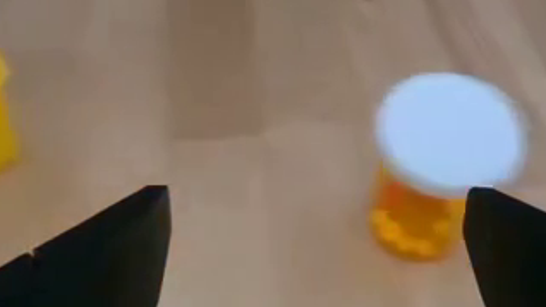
(1) Before I do anything, I need to know how wide the white cap at x=448, y=120 is.
Solution: ~4.4 cm
